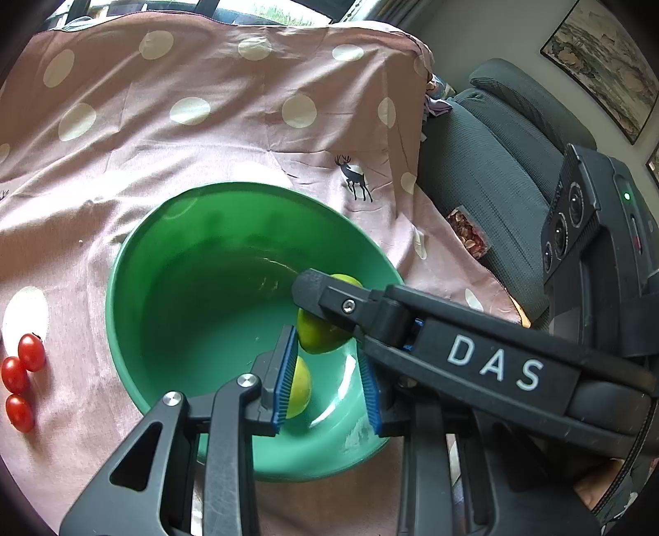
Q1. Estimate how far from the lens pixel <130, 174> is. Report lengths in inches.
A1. approx. 8.5 inches

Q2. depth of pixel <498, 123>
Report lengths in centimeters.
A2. approx. 60.2 centimeters

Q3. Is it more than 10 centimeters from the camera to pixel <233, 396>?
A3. no

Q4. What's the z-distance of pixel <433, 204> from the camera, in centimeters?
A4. approx. 57.6 centimeters

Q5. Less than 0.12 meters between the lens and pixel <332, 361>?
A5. no

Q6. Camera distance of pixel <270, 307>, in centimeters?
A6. approx. 21.9 centimeters

